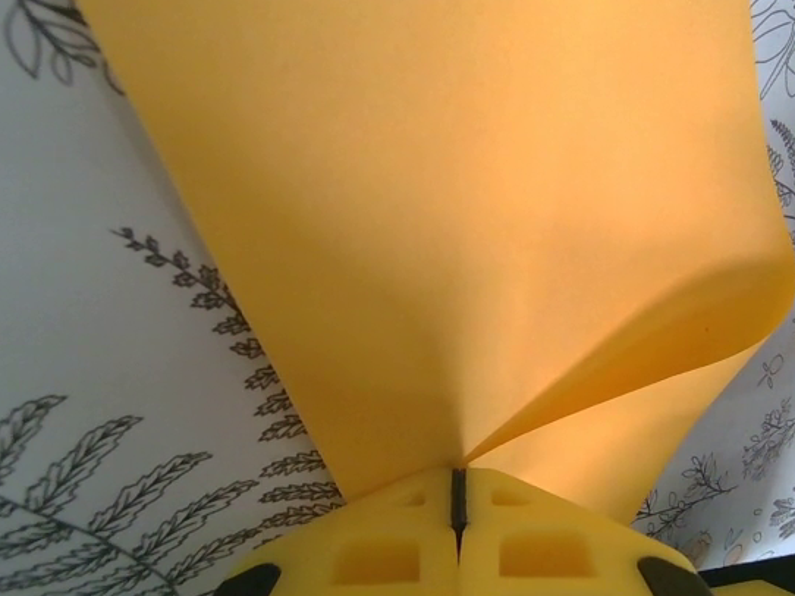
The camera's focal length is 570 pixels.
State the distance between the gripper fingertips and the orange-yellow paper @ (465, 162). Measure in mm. 54 mm
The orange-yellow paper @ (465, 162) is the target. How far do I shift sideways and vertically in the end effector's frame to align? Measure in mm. right by 1 mm; up by 53 mm
